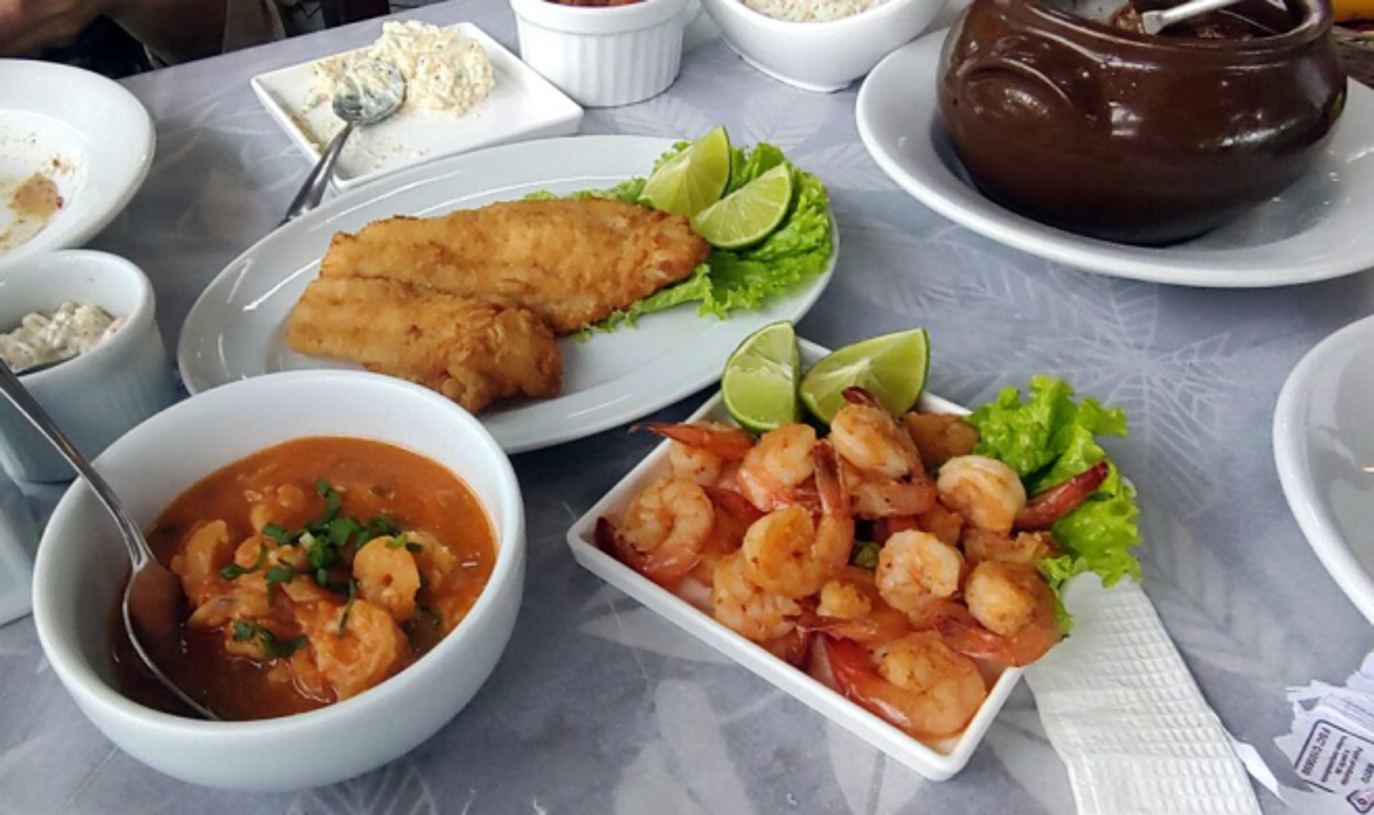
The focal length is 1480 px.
Q1. Camera distance of the breaded fish fillet near <529, 254>?
A: 98.0 cm
B: 66.7 cm
A1. B

Q2. Camera distance of the silver serving spoon near <354, 111>?
A: 369.8 cm
B: 220.2 cm
C: 78.0 cm
D: 131.1 cm
A2. C

Q3. Camera distance of point <416, 254>?
A: 66.1 cm
B: 42.4 cm
A3. A

Q4. Camera distance of the curly lettuce near <738, 265>?
A: 190.2 cm
B: 95.8 cm
C: 135.0 cm
D: 67.9 cm
A4. D

Q5. Camera distance of the white rectangular dish near <759, 658>?
A: 50.7 cm
B: 84.5 cm
C: 140.9 cm
A5. A

Q6. Camera distance of point <321, 649>?
A: 21.4 cm
B: 47.0 cm
A6. B

Q7. In three-dimensional space, how far apart are the silver serving spoon near <354, 111> and the curly lettuce near <738, 265>?
A: 14.9 cm
B: 9.2 cm
C: 24.1 cm
A7. C

Q8. i need the depth for point <215, 344>
A: 300.0 cm
B: 136.6 cm
C: 659.1 cm
D: 62.2 cm
A8. D

